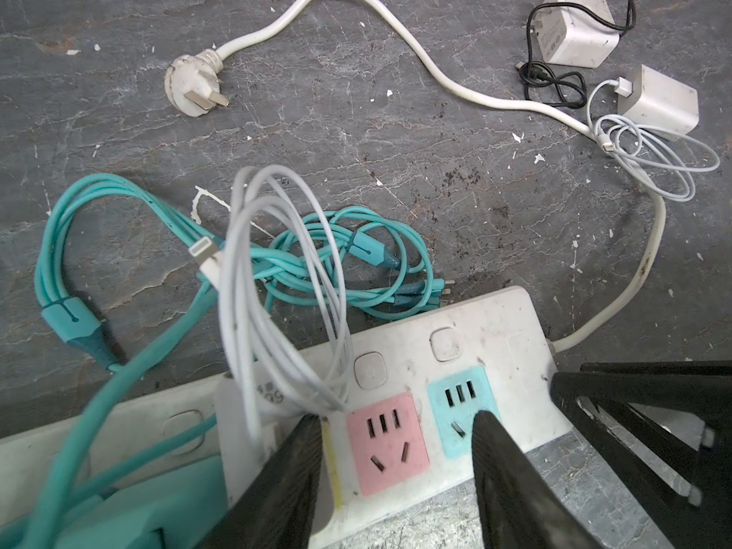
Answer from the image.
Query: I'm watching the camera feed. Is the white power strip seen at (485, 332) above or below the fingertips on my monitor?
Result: Above.
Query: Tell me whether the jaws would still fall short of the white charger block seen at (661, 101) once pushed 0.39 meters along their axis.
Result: Nope.
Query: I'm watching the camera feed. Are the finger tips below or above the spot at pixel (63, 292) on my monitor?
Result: Below.
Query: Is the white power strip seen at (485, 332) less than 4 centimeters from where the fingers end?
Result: Nope.
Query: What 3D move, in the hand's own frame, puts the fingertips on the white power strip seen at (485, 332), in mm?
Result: Right by 50 millimeters, down by 22 millimeters, forward by 74 millimeters.
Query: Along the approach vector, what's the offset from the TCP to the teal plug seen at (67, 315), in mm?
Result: 66 millimeters.
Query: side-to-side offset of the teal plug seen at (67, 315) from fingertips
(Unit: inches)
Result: Left by 6.5 inches.
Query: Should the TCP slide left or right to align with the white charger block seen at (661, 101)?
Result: Right.
